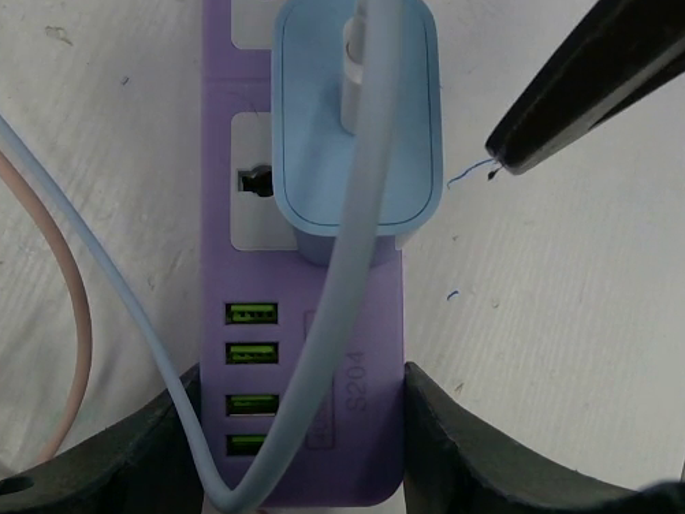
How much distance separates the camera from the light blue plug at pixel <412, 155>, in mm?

85 millimetres

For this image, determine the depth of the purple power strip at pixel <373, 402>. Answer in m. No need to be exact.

0.12 metres

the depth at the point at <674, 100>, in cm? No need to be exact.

23 centimetres

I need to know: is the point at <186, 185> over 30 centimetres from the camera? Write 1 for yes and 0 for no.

0

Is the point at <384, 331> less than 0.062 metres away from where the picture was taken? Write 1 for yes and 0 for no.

0

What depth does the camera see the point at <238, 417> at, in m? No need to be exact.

0.12 metres

